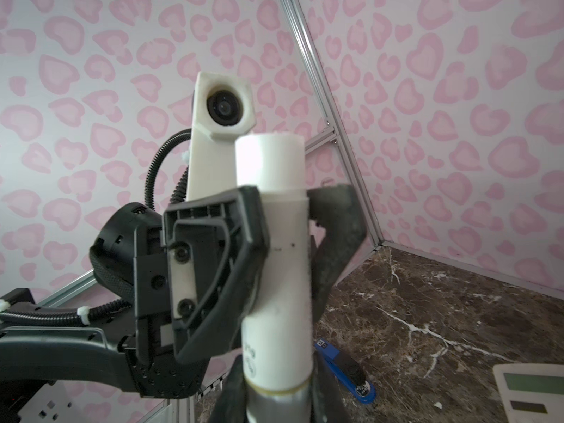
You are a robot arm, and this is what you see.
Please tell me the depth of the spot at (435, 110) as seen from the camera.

19.9 in

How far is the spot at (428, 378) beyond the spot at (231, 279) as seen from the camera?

14.1 in

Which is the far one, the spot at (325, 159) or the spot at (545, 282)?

The spot at (325, 159)

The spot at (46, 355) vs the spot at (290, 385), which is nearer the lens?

The spot at (290, 385)

